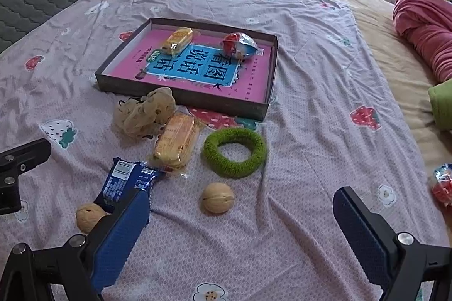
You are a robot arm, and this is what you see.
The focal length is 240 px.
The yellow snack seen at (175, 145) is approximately 4.3 centimetres in width.
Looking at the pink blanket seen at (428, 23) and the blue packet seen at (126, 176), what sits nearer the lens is the blue packet.
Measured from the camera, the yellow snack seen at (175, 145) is 27.1 centimetres away.
